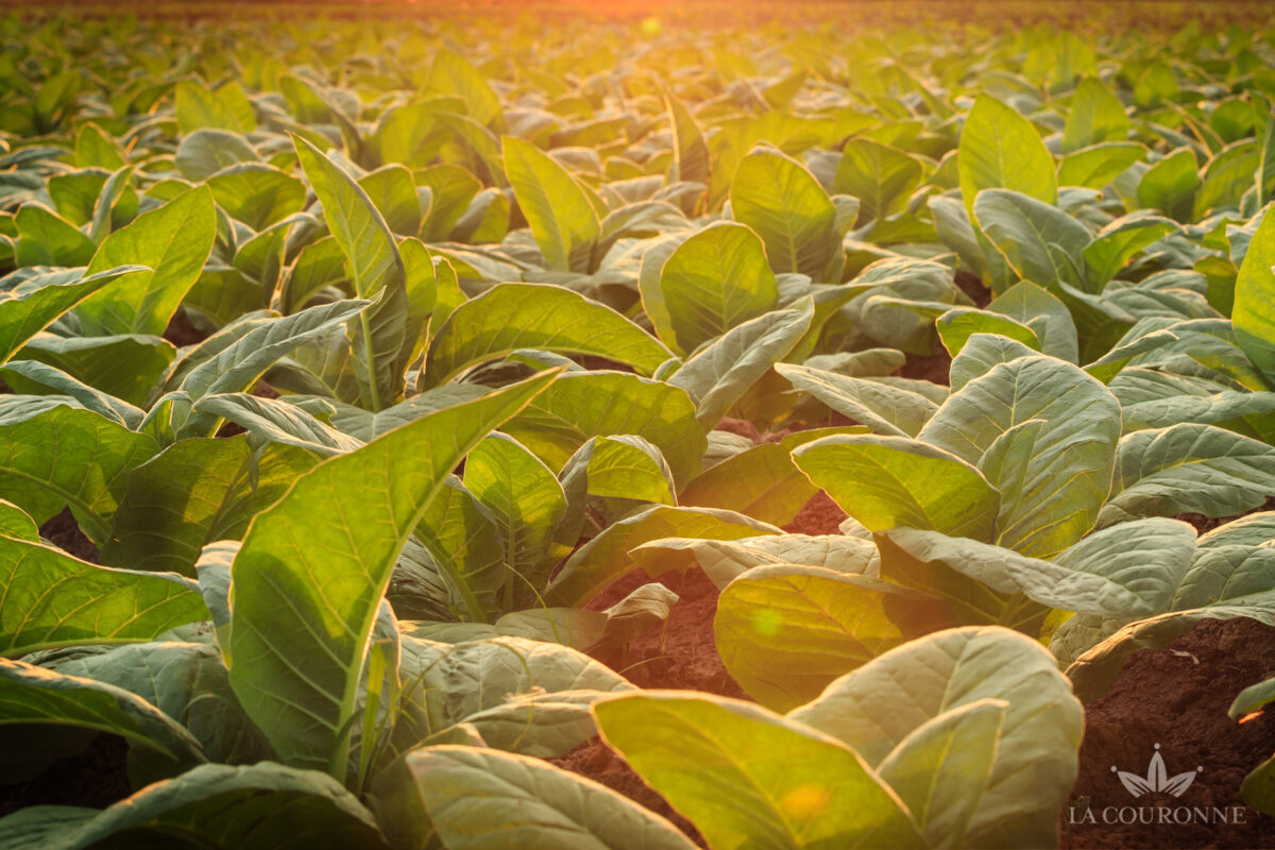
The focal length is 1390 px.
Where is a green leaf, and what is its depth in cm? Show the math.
Location: (338, 576)
Edges: (257, 726), (548, 374)
Size in the image = sqrt((548 - 257)^2 + (726 - 374)^2) = 457 px
Real size ≈ 26.0 cm
Distance = focal length * real size / size in the image = 1390 * 26.0 / 457 = 79.1 cm
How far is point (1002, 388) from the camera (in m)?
1.012
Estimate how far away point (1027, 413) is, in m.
0.997
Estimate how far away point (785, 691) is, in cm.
96.6
